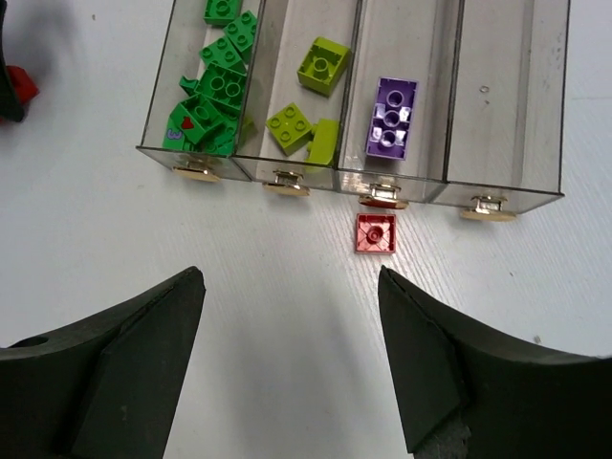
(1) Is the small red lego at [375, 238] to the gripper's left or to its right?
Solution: right
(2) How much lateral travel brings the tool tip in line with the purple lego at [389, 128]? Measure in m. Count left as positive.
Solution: -0.072
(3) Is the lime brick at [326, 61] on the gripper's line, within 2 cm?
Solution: no
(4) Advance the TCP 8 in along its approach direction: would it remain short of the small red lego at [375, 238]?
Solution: no
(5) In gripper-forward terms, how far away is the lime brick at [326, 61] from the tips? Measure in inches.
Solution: 9.7
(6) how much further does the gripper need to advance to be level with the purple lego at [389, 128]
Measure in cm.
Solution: 17.6
